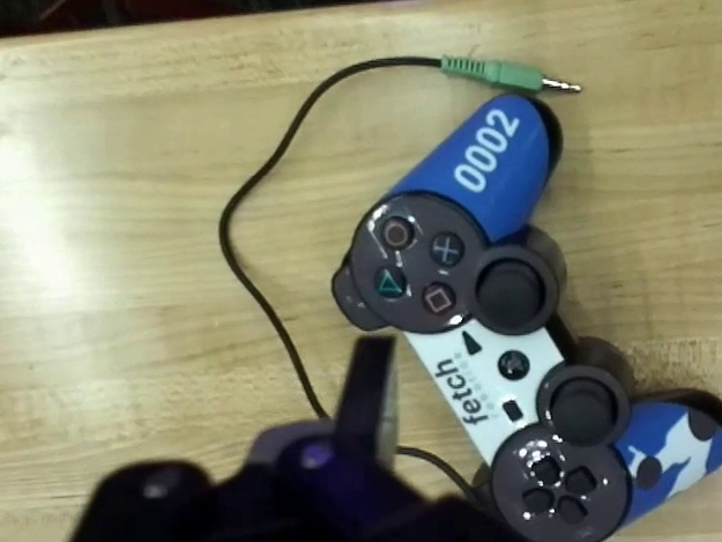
Q: Let me check the distance from the green plug at (492, 74) to pixel (669, 79). Answer in cm.
A: 6.3
Q: Find the distance between pixel (141, 430) and the camera. Answer in cm.
A: 35.4
Q: I'd like the distance from the camera to the green plug at (492, 74). Answer in cm.
A: 29.4
Q: Who's closer to the camera, pixel (669, 79) or pixel (191, 208)?
A: pixel (669, 79)
